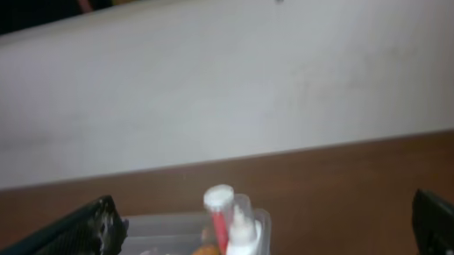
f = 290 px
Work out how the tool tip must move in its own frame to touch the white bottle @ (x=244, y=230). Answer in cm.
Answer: The hand-frame displacement from the fingertips to the white bottle @ (x=244, y=230) is 0.9 cm to the left, 15.9 cm down and 13.4 cm forward.
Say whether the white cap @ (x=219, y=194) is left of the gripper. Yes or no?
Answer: yes
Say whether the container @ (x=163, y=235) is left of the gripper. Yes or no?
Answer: yes
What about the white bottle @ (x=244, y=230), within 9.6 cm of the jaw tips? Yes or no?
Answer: no
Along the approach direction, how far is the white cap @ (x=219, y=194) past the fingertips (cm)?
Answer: The forward offset of the white cap @ (x=219, y=194) from the gripper's fingertips along the approach axis is 16.8 cm.
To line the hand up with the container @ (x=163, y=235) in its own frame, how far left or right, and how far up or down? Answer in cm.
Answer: The in-plane displacement from the gripper axis to the container @ (x=163, y=235) amounts to 12.0 cm to the left and 23.8 cm down.
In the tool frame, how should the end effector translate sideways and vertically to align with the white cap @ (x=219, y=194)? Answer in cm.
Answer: The in-plane displacement from the gripper axis to the white cap @ (x=219, y=194) amounts to 3.8 cm to the left and 14.3 cm down.
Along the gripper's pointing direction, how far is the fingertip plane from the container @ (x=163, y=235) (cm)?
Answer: Along the tool axis, the container @ (x=163, y=235) sits beyond the tool tip by 19.5 cm.
